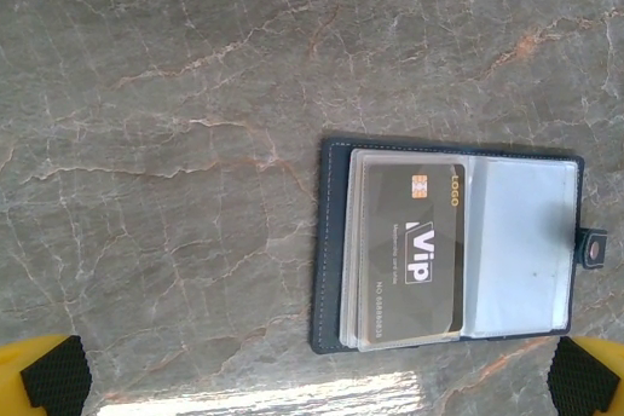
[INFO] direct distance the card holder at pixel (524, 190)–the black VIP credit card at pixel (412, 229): 3 inches
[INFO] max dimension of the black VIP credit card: 3 inches
